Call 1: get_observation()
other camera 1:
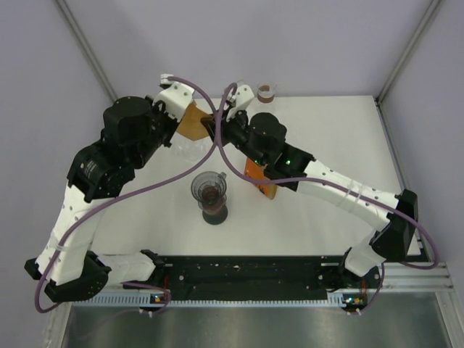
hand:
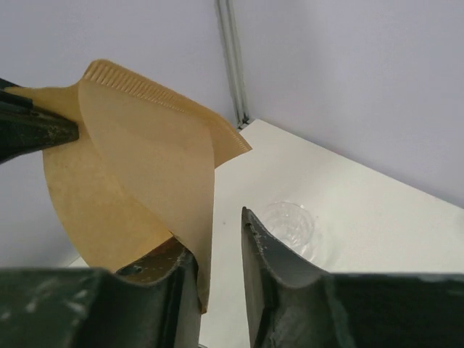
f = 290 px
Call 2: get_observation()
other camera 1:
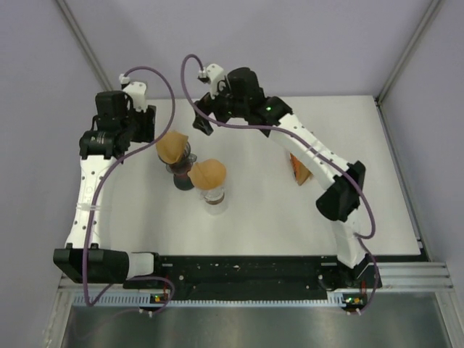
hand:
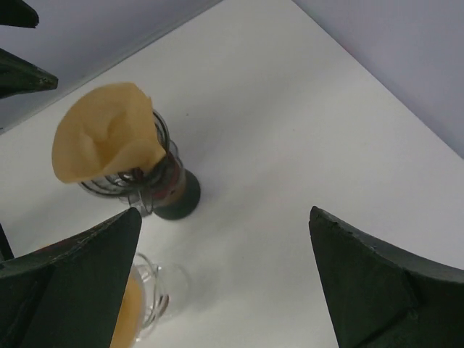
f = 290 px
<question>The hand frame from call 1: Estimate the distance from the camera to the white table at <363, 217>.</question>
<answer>0.573 m</answer>
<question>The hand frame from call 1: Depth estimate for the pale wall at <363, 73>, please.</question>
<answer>0.544 m</answer>
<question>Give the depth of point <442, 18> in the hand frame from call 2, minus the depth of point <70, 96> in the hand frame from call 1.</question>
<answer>0.253 m</answer>
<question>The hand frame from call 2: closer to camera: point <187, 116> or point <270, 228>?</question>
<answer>point <270, 228></answer>
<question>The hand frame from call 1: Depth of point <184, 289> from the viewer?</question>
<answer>0.070 m</answer>
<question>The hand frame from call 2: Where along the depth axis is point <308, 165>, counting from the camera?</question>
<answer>0.481 m</answer>
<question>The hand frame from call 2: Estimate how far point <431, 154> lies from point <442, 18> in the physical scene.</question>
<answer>0.205 m</answer>
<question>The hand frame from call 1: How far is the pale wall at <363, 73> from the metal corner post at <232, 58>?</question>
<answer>0.346 m</answer>
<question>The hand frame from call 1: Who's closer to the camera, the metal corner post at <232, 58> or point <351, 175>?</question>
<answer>point <351, 175></answer>
